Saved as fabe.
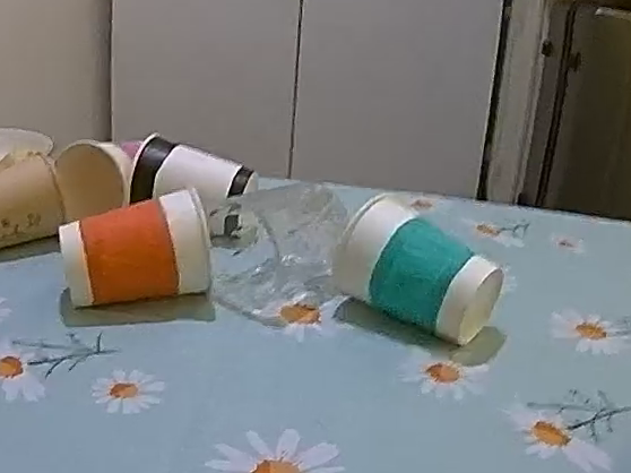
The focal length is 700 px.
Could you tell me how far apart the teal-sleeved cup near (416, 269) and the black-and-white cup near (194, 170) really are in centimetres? Approximately 21.1 centimeters
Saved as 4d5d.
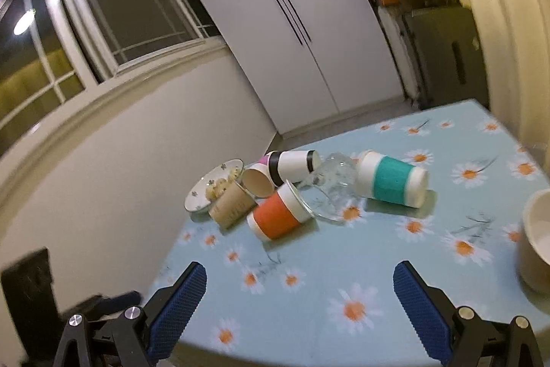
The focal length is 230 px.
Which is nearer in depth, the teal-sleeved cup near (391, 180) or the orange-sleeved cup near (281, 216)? The teal-sleeved cup
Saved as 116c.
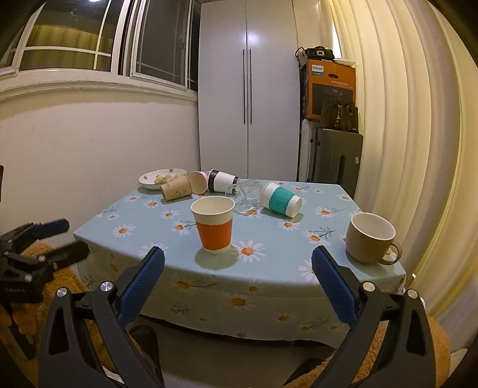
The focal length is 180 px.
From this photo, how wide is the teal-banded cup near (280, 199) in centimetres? Approximately 6.3 centimeters
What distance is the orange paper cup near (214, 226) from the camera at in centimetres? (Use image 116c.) Approximately 29.5 centimeters
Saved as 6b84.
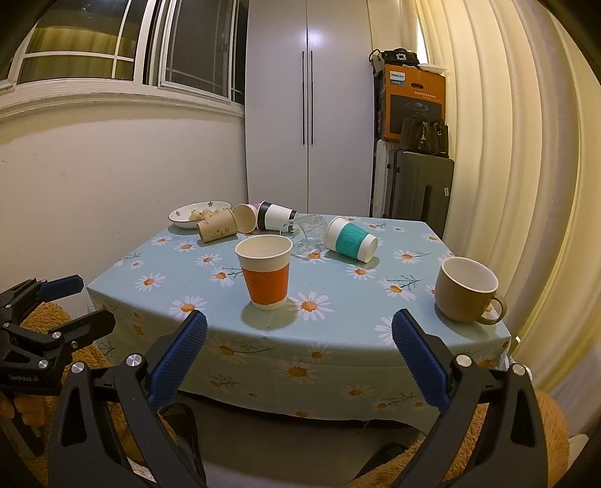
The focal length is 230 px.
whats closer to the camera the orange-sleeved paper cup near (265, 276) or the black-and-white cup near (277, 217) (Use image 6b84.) The orange-sleeved paper cup
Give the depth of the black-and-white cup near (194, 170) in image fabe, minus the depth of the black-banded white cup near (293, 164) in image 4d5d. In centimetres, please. 8.8 centimeters
